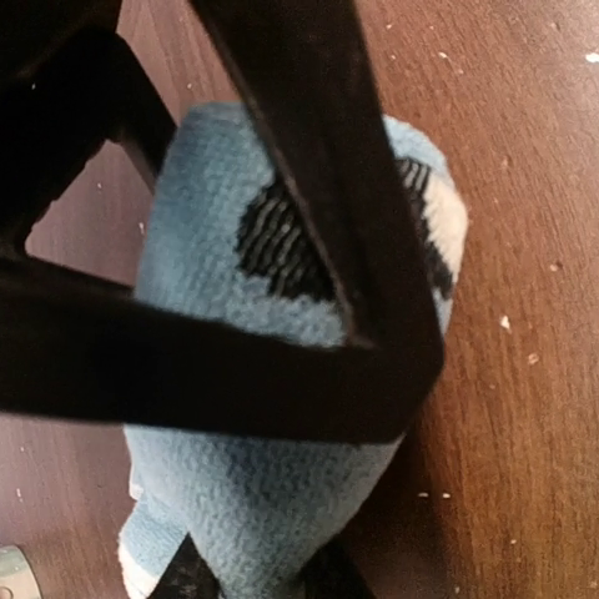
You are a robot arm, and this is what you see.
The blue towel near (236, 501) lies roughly 4 cm from the fingertips.
